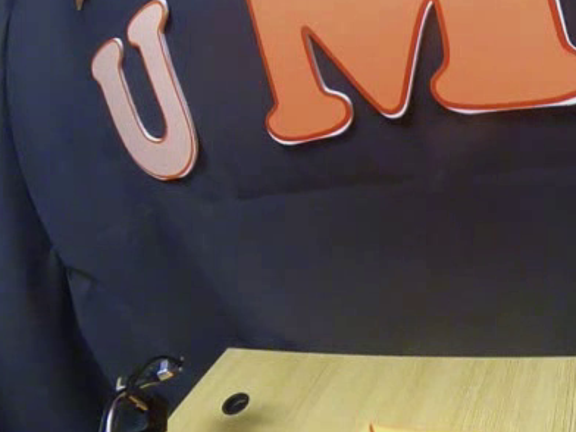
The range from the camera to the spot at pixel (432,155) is 18.2 in.
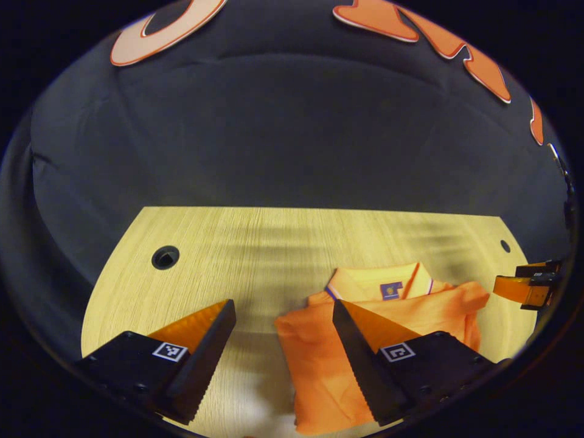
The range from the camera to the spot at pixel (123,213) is 14.3 in.
